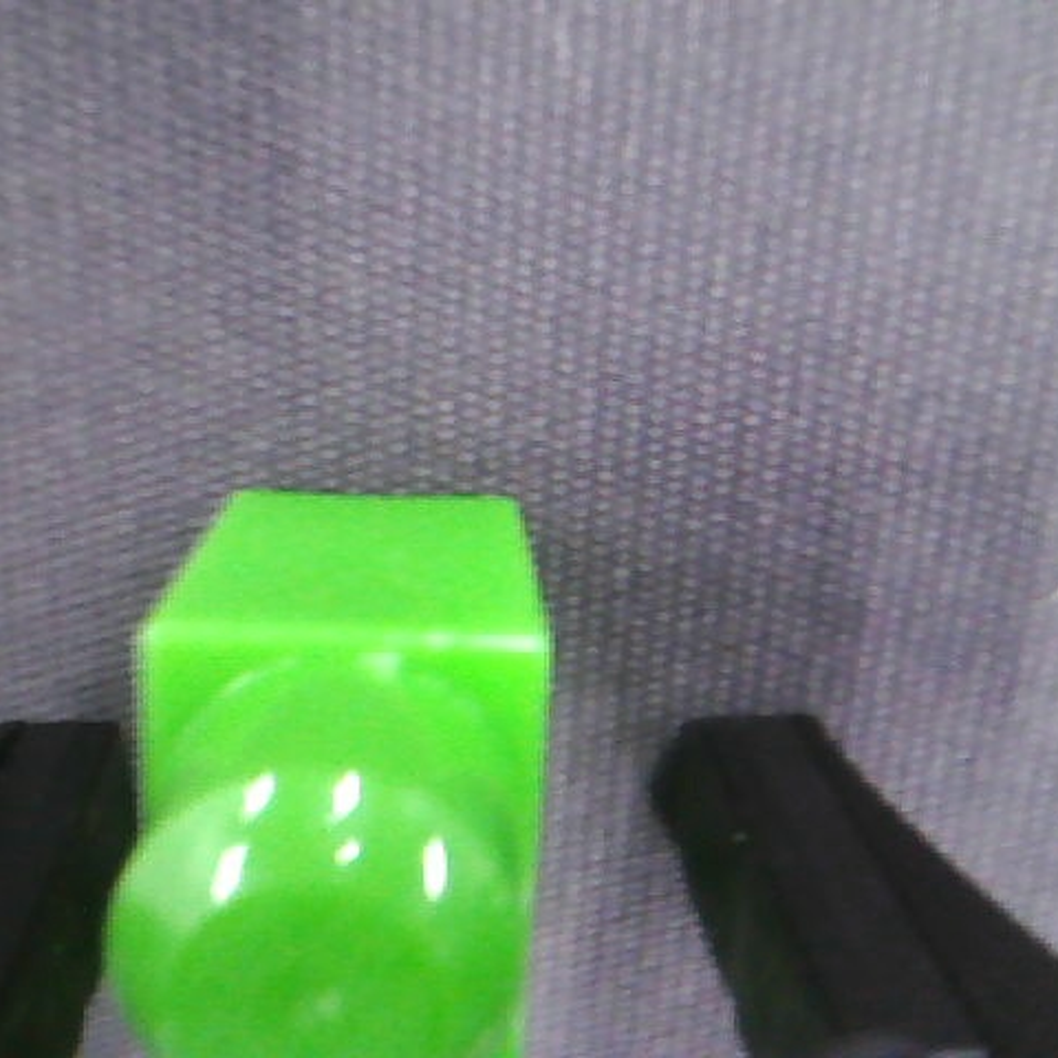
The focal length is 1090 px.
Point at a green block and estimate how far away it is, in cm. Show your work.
Position in the image: (351, 607)
Opposite edges: (138, 764), (542, 791)
Size in the image = sqrt((542 - 138)**2 + (791 - 764)**2) = 405 px
Real size ~ 3.2 cm
Distance = focal length * real size / size in the image = 1090 * 3.2 / 405 = 8.6 cm
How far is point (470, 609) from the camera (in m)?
0.087
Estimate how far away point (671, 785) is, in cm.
11.4
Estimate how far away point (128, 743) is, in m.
0.118
